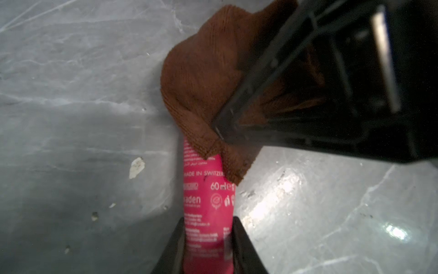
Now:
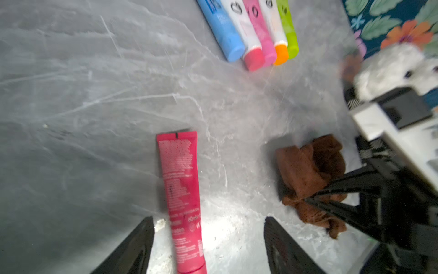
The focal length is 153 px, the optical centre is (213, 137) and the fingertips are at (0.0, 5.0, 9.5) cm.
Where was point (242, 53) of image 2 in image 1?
out of view
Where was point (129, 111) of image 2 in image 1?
[49, 29]
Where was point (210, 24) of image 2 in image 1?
out of view
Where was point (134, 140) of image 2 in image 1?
[66, 64]
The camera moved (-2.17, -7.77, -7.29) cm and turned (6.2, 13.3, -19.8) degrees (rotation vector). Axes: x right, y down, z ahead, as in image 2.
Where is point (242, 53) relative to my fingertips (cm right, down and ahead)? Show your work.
Match in image 1: out of view, so can't triangulate
Depth by eye ≈ 22.6 cm
Right of the camera ≈ 4.4 cm
Down from the camera ≈ -11.6 cm
Offset = (right, down, depth) - fingertips = (4.4, -11.6, 22.6) - (0.0, 5.0, 9.5) = (4.4, -16.6, 13.1) cm
Between the fingers? no
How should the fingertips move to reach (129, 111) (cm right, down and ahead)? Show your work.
Match in image 1: (49, 29)
Lens distortion: small
With the camera's turn undone = (49, 29) rotated by (-6.2, -13.3, 19.8) degrees = (33, -37)
Shift in y = -37 - 111 = -148 px
Pixels from centre = -37 - 137 = -174 px
Depth = (focal length · move down - pixels from centre · move ahead) / shift = (153 · (-7.77) - (-174) · (-7.29)) / (-148) = (-1188.81 - 1268.46) / (-148) = -2457.27 / (-148) = 16.6 cm
Right of the camera ≈ -9.0 cm
Down from the camera ≈ -2.6 cm
Offset = (right, down, depth) - fingertips = (-9.0, -2.6, 16.6) - (0.0, 5.0, 9.5) = (-9.0, -7.6, 7.1) cm
Between the fingers? no
